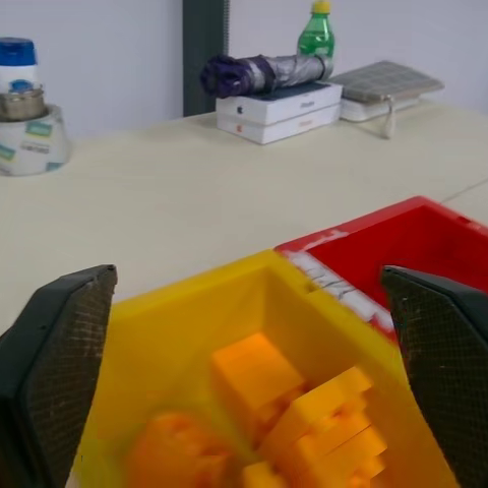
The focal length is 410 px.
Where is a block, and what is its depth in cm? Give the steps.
Location: (176, 452)
Endpoints: (132, 450), (228, 450)
Apparent span = 228 - 132 = 96 px
Real span ≈ 4.2 cm
Depth = focal length · real span / apparent span = 410 · 4.2 / 96 = 17.9 cm
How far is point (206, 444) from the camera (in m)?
0.18
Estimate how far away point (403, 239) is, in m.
0.26
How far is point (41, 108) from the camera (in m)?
0.46
